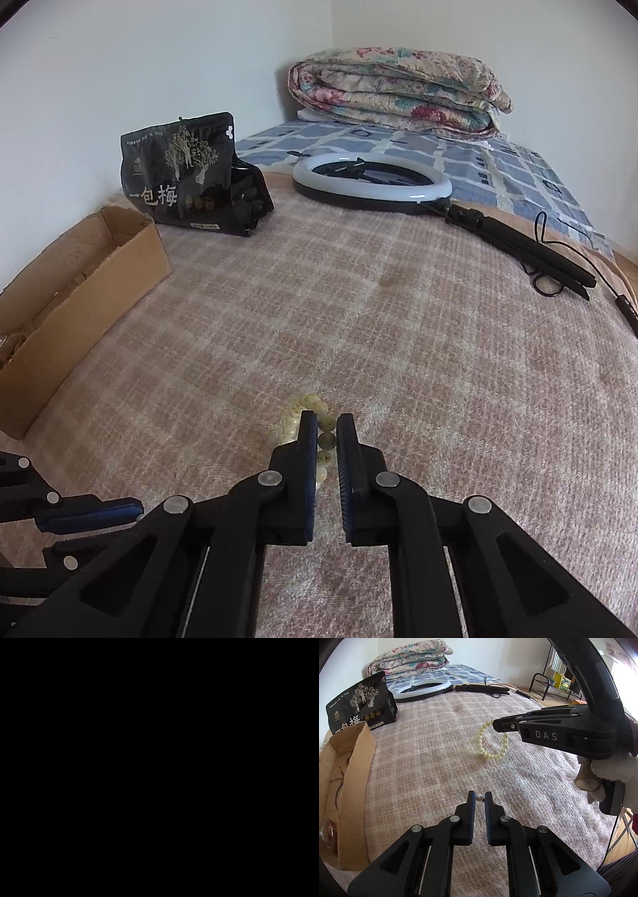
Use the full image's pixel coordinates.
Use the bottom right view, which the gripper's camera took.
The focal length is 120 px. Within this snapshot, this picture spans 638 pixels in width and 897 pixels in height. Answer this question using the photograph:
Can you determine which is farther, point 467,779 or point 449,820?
point 467,779

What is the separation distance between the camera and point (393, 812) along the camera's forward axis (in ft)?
0.42

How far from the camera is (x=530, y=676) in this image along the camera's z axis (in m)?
1.59

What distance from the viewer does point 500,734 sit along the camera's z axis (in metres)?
0.25

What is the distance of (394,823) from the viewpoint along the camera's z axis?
0.12 meters

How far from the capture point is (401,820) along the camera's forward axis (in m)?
0.12

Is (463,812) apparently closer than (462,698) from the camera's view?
Yes

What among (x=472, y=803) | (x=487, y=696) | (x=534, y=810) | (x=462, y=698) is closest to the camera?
(x=472, y=803)

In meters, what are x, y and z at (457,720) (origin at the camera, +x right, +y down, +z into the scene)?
(-0.050, -0.099, 0.267)

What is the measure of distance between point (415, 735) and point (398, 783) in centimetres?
11.1

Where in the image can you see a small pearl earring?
(479, 797)

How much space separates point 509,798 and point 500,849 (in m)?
0.07

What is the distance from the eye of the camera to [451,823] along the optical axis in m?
0.07

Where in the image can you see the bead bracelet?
[491,742]

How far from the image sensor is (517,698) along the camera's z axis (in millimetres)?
408

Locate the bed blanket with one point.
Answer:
[438,762]

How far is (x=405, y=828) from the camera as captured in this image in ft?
0.39

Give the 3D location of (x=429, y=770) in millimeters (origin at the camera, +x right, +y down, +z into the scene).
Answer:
(-75, 10, 178)

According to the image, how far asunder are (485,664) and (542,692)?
1104mm

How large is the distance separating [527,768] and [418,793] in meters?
0.18
